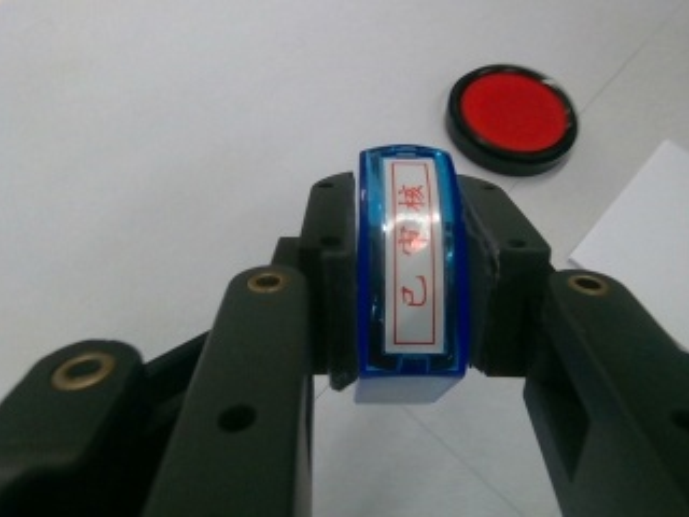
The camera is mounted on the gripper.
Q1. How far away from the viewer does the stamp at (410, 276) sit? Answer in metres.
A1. 0.095 m

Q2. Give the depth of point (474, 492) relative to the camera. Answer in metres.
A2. 0.166 m

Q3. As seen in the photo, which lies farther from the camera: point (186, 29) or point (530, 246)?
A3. point (186, 29)

